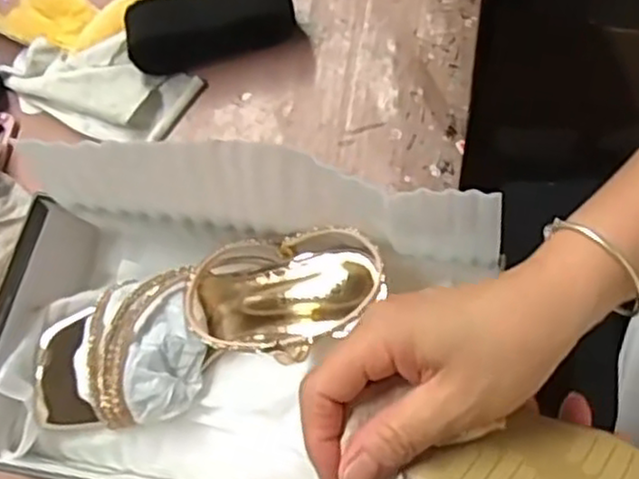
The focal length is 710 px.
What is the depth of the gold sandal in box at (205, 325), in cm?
43.0
